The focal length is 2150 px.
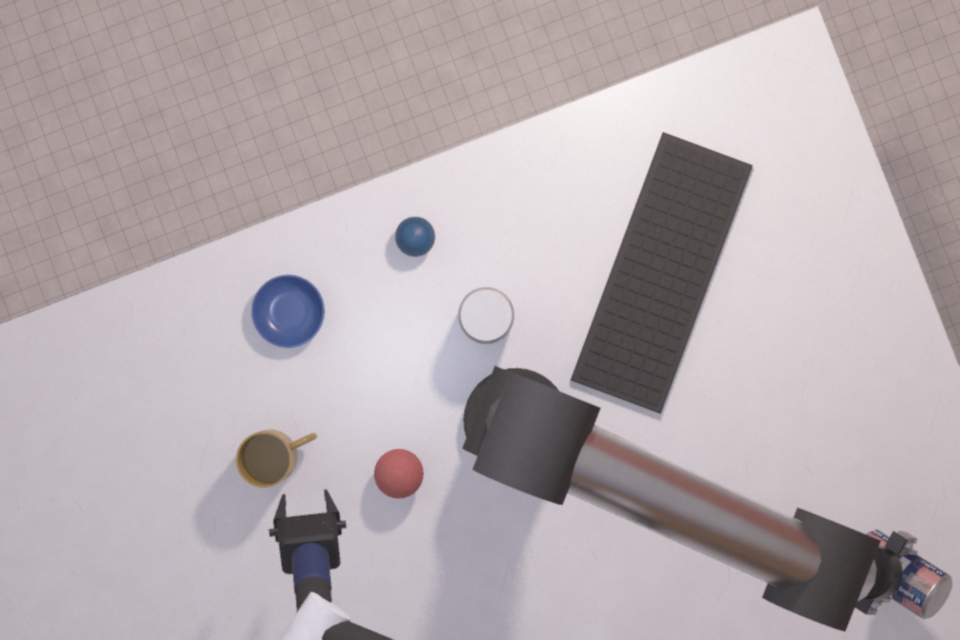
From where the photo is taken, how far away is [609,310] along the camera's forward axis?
9.458 ft

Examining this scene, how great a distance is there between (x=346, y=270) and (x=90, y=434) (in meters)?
0.41

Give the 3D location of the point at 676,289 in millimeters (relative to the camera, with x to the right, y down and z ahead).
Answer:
(264, -41, 2883)

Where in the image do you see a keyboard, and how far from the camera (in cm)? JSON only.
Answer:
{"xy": [661, 272], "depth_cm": 288.7}

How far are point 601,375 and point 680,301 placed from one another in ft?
0.48

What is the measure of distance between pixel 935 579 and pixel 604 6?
1477 mm

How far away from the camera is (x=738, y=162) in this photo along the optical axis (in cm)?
288.9

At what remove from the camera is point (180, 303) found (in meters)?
2.90

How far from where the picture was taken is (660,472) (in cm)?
241.4

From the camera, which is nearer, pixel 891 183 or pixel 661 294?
pixel 661 294

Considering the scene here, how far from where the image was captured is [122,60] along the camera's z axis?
3847 mm

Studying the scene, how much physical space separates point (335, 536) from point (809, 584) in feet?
1.89

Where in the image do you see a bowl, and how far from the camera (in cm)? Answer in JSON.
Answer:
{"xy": [288, 311], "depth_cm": 289.6}

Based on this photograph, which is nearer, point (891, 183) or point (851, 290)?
point (851, 290)

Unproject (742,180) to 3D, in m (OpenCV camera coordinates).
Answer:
(0.353, -0.188, 2.889)

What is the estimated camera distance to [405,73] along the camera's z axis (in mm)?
3846

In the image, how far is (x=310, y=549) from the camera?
260.9 cm

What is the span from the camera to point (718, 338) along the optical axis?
289.9 cm

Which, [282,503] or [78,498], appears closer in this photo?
[282,503]
